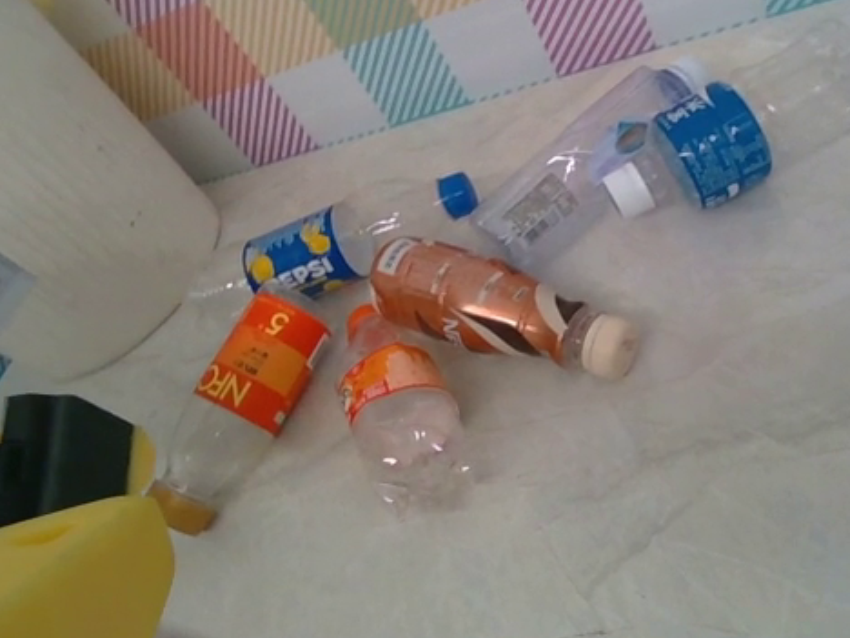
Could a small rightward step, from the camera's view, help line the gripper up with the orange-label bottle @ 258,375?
no
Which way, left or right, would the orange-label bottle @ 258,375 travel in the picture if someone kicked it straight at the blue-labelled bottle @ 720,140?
right
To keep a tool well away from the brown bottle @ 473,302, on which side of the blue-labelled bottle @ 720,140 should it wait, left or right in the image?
right
